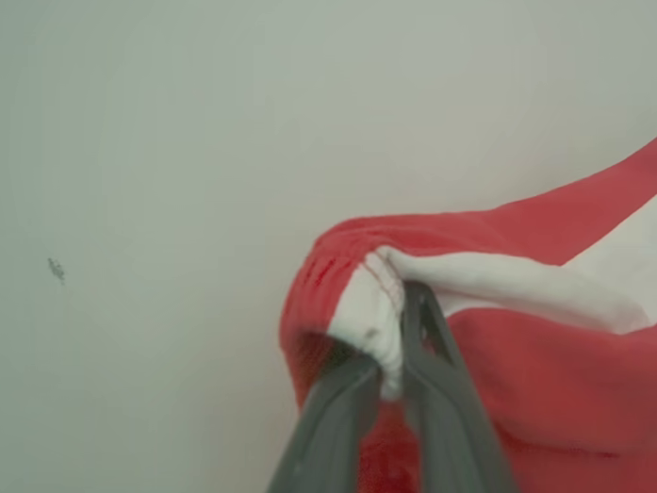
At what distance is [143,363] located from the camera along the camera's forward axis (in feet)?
0.75

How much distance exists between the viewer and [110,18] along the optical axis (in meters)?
0.19

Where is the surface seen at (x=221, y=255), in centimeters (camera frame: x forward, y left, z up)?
(23.7, 5.2, -0.5)

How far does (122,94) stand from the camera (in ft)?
0.66

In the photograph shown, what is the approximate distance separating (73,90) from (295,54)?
9.7 cm

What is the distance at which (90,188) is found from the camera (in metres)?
0.20

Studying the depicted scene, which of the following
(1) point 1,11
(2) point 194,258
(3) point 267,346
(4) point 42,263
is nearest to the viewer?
(1) point 1,11

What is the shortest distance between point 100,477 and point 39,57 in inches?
7.55

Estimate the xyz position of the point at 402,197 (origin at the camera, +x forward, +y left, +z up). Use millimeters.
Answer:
(281, -47, 30)

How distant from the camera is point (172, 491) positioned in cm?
25.1

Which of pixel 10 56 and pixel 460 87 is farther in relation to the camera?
pixel 460 87

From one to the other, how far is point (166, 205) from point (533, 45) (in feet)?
0.84

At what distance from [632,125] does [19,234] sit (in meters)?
0.45

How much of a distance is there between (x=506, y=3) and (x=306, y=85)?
0.485ft

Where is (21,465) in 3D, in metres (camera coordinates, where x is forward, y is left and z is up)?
(0.213, 0.139, -0.100)

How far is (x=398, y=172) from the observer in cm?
27.5

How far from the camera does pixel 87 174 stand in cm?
20.3

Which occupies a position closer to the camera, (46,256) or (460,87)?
(46,256)

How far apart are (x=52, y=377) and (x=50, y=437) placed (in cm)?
3.1

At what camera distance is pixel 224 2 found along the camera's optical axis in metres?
0.21

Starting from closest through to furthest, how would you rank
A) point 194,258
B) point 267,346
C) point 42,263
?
point 42,263, point 194,258, point 267,346

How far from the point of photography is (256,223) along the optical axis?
0.24 metres

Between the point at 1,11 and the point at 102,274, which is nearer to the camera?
the point at 1,11
